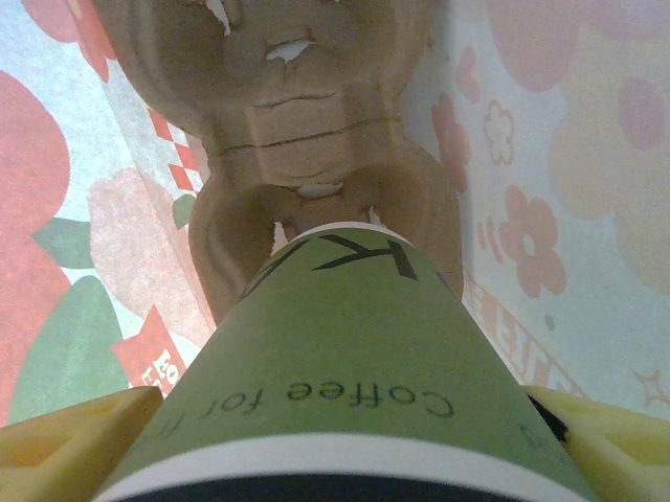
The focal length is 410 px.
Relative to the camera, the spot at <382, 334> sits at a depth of 7.0 centimetres.
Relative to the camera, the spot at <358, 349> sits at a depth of 6.5 centimetres.
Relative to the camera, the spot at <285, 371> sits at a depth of 6.2 centimetres.
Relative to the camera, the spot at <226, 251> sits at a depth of 16.8 centimetres.
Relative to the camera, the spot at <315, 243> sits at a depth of 10.9 centimetres.
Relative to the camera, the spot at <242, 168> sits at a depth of 15.3 centimetres.
